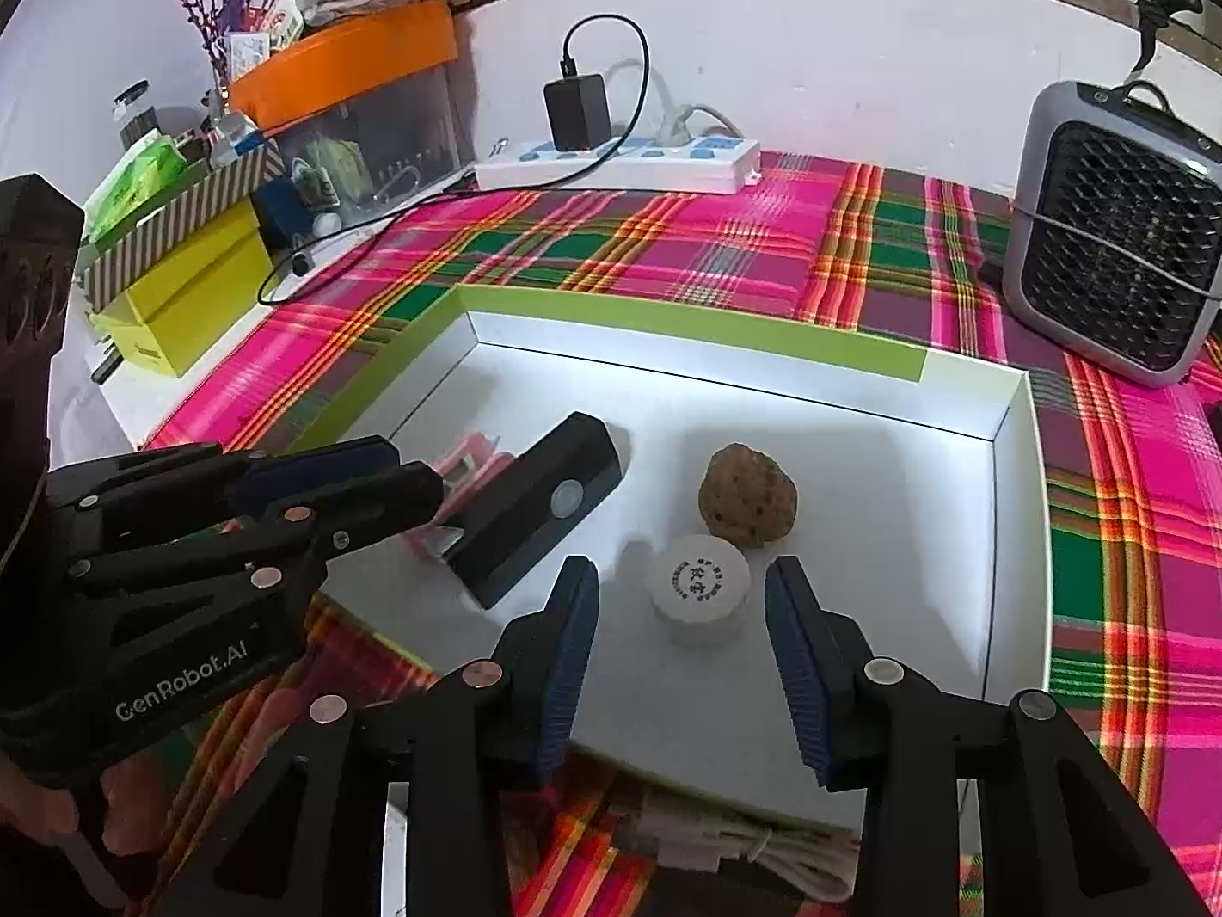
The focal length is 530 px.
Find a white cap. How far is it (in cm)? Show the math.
Pixel: (702, 578)
Edges: (680, 643), (712, 537)
Apparent size = √((712 - 680)² + (643 - 537)²) = 111 px
Physical size ≈ 3.0 cm
Depth = focal length · physical size / apparent size = 530 · 3.0 / 111 = 14.3 cm
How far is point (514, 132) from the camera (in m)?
0.518
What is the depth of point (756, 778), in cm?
11.3
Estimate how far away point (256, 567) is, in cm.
8.4
